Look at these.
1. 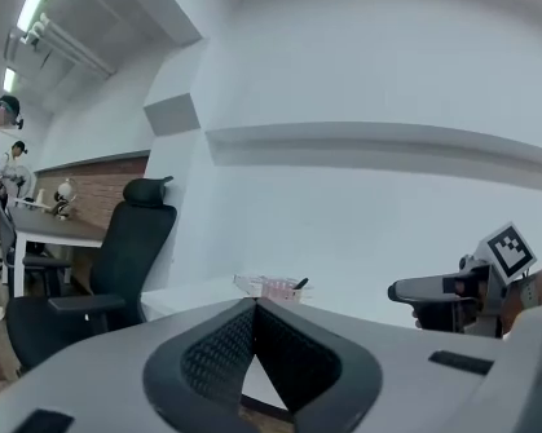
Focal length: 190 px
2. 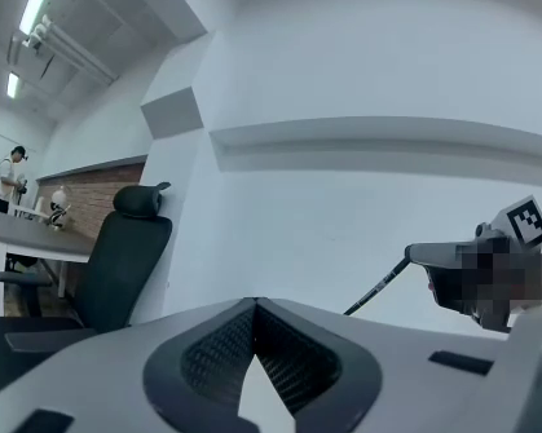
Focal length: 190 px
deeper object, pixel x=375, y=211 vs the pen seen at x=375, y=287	pixel x=375, y=211
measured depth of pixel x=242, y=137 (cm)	90.4
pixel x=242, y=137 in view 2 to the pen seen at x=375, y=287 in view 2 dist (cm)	86.0
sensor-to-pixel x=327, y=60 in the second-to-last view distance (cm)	84.2
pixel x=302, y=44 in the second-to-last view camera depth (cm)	90.7
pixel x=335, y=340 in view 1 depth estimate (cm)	6.8
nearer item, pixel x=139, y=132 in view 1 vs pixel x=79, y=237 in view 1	pixel x=79, y=237 in view 1
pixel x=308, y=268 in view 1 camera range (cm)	90.5
